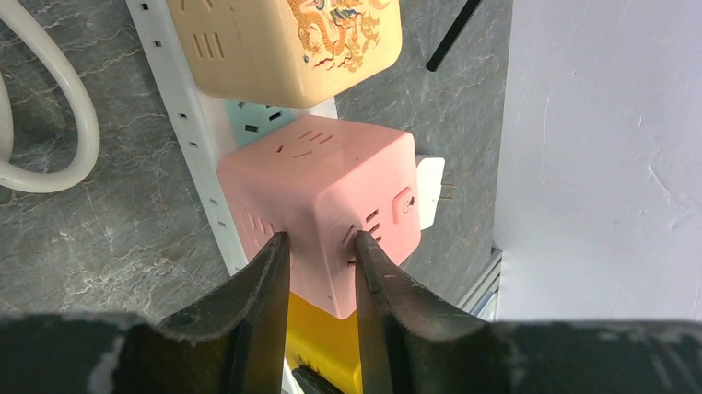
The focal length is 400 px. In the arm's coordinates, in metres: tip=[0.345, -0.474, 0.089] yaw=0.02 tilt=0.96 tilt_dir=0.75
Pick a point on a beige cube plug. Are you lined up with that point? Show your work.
Beige cube plug: at (288, 30)
Going straight down, the gripper lands at: (320, 240)
Error right in the picture: about -0.022 m
Error up in the picture: about 0.071 m
Picture right, in the arm's axes = (cos(yaw), sin(yaw)) = (cos(0.02), sin(0.02)) = (1.000, 0.020)
Picture up, in the arm's axes = (-sin(yaw), cos(yaw)) = (-0.020, 1.000)
Move = error right * picture right + error up * picture up = -0.022 * (1.000, 0.020) + 0.071 * (-0.020, 1.000) = (-0.023, 0.071) m
Goal = tip + move = (0.345, -0.474) + (-0.023, 0.071) = (0.322, -0.403) m
Length of the move = sqrt((-0.023)^2 + 0.071^2) = 0.075 m
Lined up (within 0.02 m)? 0.075 >= 0.02, so no
